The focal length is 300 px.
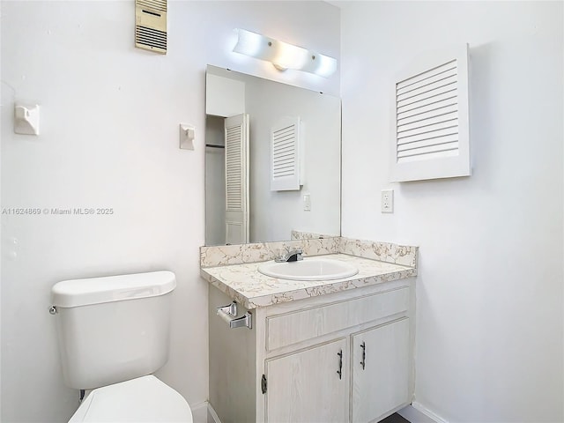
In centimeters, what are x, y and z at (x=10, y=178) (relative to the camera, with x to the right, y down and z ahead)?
(-103, -12, 113)

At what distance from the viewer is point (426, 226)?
4.79ft

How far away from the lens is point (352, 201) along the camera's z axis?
188 centimetres

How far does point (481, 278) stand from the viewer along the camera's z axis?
1255 millimetres

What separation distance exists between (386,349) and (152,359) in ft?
3.38

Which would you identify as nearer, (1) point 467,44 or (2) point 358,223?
(1) point 467,44

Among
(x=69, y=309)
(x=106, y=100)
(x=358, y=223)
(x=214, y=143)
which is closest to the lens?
(x=69, y=309)

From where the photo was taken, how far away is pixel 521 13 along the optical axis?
1.13m

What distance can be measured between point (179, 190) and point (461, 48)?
4.50 feet

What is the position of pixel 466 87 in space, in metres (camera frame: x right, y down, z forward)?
(0.75, -0.50, 1.21)

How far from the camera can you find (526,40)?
1113 millimetres

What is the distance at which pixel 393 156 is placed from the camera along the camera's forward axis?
1.53 metres

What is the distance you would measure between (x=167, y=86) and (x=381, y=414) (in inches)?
72.3

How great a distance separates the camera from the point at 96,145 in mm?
1274

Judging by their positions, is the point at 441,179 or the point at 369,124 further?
the point at 369,124

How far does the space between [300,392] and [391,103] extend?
141 centimetres

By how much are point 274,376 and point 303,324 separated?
0.69 feet

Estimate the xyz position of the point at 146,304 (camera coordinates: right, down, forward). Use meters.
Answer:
(-0.53, 0.37, 1.18)

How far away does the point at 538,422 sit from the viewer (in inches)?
43.6

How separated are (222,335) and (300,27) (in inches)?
70.4

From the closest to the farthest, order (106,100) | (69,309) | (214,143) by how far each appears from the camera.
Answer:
(69,309), (106,100), (214,143)

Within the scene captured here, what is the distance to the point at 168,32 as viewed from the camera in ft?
4.66

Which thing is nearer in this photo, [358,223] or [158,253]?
[158,253]
